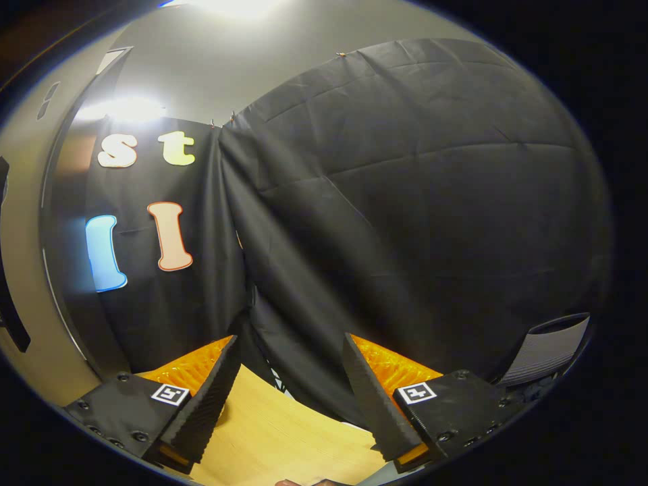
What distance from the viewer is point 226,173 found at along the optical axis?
3.206ft

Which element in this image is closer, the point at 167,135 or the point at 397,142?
the point at 397,142

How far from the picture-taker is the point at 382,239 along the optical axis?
60.1cm

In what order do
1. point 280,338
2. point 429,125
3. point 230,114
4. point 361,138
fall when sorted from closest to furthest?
1. point 429,125
2. point 361,138
3. point 280,338
4. point 230,114

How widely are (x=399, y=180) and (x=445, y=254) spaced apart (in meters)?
0.26

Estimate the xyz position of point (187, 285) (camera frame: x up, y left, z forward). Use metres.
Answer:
(-0.193, 0.531, 0.707)

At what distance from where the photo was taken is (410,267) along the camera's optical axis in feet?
1.83

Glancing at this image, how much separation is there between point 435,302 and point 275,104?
3.500ft

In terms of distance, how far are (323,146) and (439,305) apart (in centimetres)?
66.6

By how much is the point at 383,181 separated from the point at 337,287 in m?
0.40

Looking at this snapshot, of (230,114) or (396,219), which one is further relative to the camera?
(230,114)

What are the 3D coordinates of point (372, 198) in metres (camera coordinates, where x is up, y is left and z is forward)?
(0.147, -0.145, 0.603)

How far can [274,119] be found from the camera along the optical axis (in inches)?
31.10

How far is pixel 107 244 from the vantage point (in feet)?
1.38

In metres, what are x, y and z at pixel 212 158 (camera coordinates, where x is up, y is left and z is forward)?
(0.538, 0.588, 0.976)

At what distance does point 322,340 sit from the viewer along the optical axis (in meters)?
0.70

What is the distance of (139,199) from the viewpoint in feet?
1.88

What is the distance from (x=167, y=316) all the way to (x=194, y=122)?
121.7cm

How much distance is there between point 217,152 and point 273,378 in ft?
4.68

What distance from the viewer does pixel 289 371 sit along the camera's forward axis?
763 millimetres

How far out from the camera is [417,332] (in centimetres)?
54.5

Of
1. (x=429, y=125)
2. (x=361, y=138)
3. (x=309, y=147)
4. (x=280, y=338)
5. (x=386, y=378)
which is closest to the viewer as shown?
(x=386, y=378)

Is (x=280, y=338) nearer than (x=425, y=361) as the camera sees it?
No
